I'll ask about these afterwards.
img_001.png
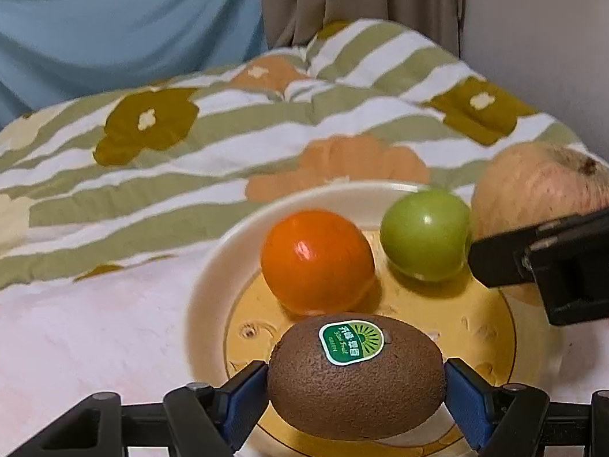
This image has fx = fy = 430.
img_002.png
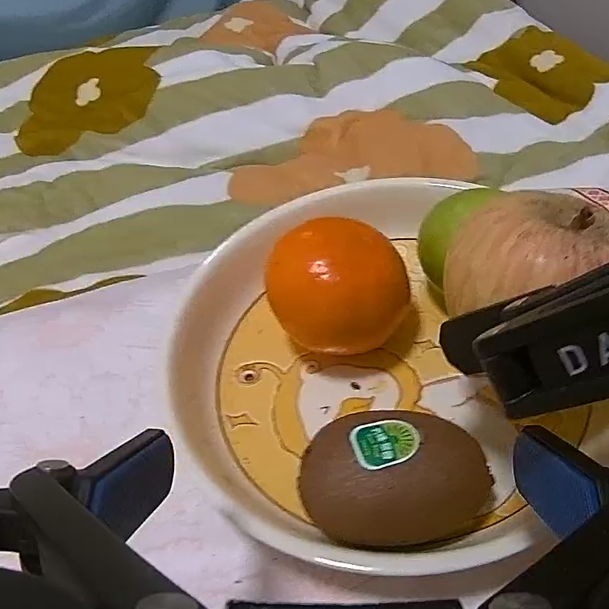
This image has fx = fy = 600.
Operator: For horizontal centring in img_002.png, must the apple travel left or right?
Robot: Left.
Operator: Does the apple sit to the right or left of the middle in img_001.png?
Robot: Right.
